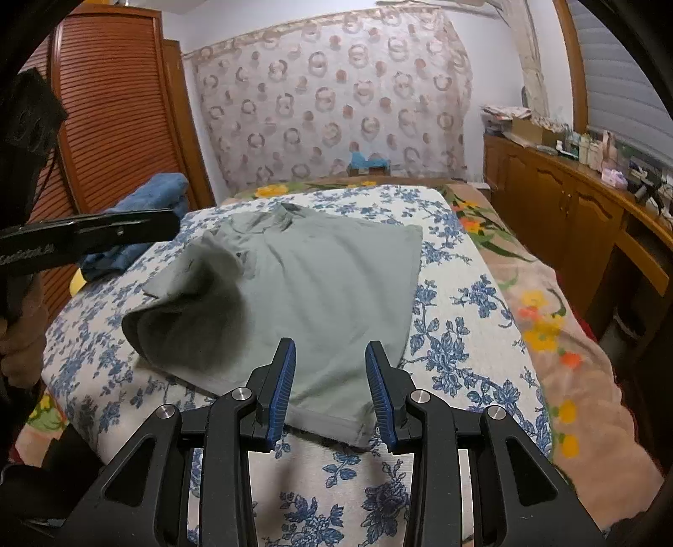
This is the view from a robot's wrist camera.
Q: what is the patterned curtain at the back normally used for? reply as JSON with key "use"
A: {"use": "covering a window for privacy and blocking light"}
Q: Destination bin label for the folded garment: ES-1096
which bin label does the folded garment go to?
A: The folded garment goes to bin ES-1096.
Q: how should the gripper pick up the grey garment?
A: pinch an edge, lift gently
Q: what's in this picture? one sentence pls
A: A bedroom seen past a two-jaw gripper, with a grey garment spread on a blue-and-white floral cloth and wooden cabinets on either side.
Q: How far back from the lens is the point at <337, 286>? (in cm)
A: Approx. 23.8 centimetres.
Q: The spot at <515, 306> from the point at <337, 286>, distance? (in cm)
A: Approx. 48.8 centimetres.
